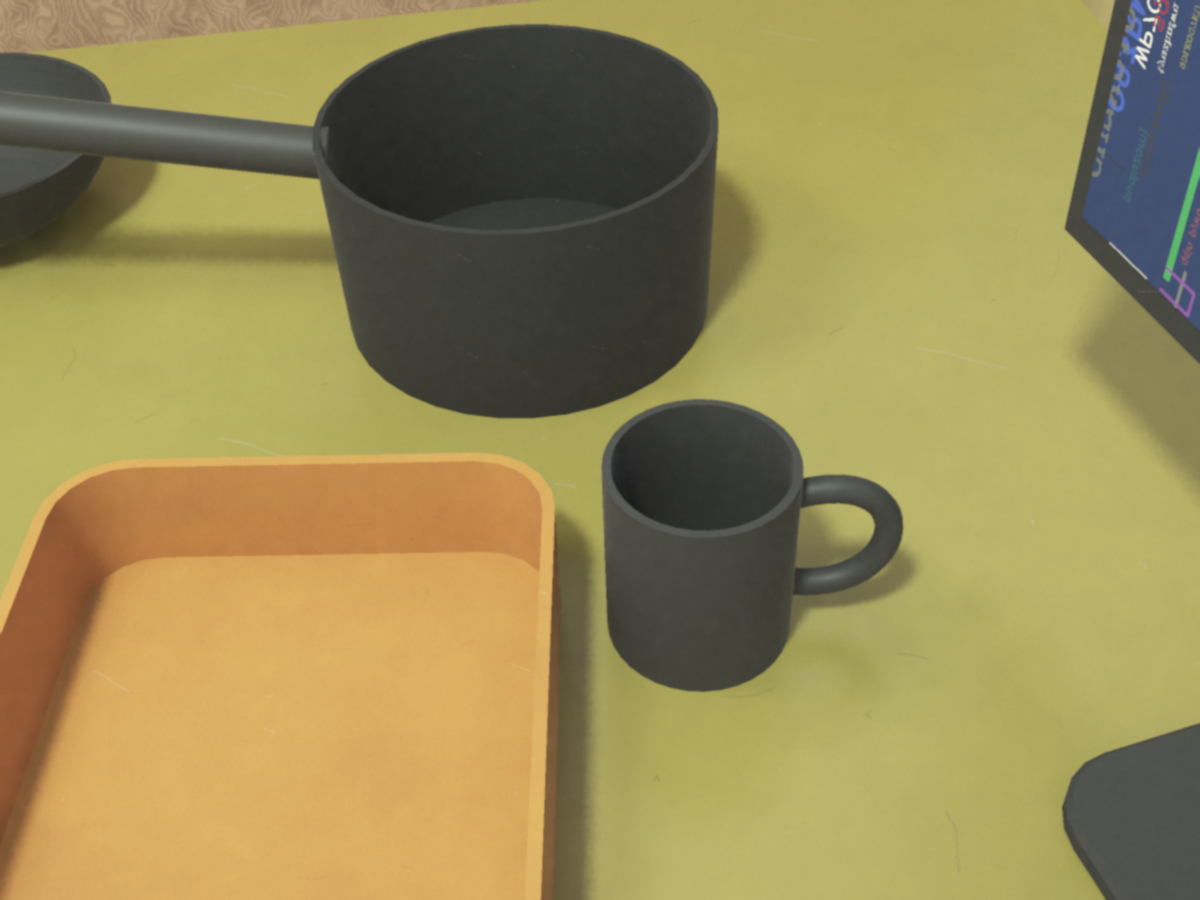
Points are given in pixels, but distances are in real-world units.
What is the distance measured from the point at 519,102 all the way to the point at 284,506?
0.257 meters

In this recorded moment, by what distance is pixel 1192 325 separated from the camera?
477 millimetres

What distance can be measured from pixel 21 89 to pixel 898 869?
1.973 feet

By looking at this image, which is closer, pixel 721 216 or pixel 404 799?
pixel 404 799

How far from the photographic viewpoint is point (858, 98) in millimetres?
812

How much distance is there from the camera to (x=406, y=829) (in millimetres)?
475

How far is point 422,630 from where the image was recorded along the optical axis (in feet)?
1.761

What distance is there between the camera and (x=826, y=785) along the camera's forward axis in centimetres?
48.7

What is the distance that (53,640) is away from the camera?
0.522m

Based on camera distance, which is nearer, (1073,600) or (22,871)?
(22,871)

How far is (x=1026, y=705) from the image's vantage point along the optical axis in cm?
50.8

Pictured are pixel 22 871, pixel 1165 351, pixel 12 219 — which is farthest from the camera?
pixel 12 219

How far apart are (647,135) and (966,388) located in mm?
190

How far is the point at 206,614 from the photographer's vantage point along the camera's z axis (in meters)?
0.545

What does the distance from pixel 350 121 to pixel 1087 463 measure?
347 mm

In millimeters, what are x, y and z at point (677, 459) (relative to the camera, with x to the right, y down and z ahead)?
(28, 3, 527)

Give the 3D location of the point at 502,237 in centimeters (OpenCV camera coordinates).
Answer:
(-3.7, -8.0, 56.0)

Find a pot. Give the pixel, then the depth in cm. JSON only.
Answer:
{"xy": [480, 167], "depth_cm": 72.5}
